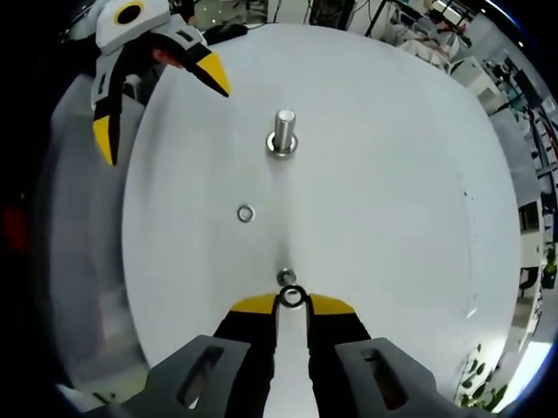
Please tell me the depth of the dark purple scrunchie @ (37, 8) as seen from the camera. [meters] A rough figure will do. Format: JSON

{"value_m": null}

Give the depth of the small upright bolt @ (286, 277) relative to the camera. [meters] A rough figure will do. Format: JSON

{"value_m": 0.19}

does the camera sit more than 0.5 m from the spot at pixel (158, 109)
Format: JSON

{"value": false}

how far between the spot at pixel (173, 314) and the spot at pixel (386, 131)
[meters] A rough figure will do. Format: JSON

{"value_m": 0.39}

